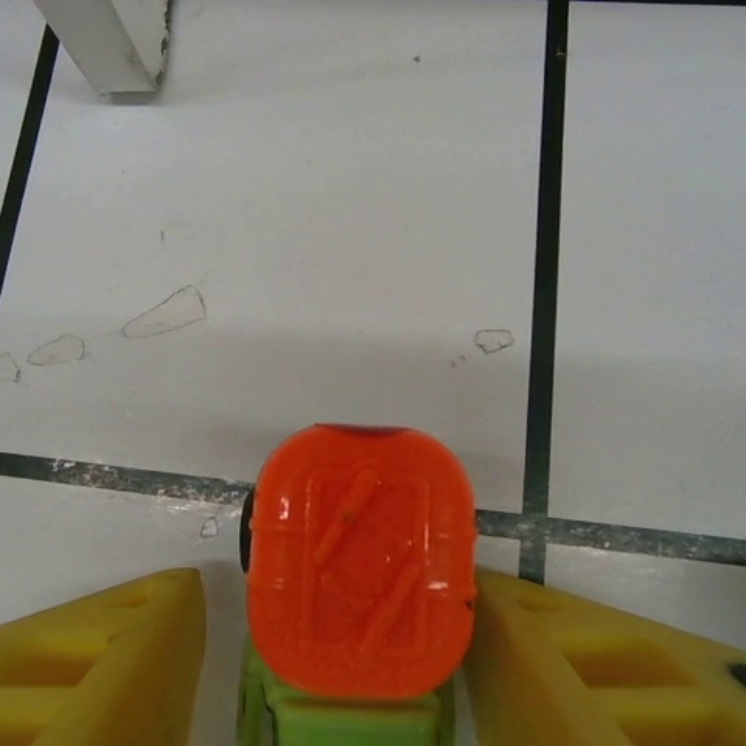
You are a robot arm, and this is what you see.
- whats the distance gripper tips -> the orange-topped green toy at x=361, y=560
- Estimated at 3.4 cm.
